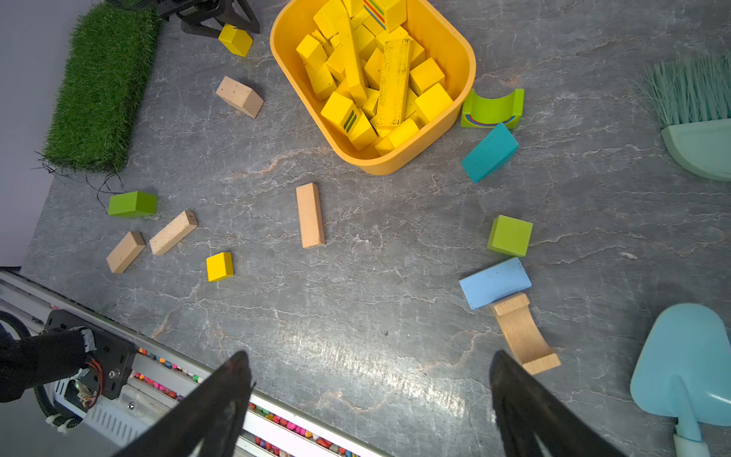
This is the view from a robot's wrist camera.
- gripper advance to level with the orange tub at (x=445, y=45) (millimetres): 261
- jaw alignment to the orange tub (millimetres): 81 right; 123 up
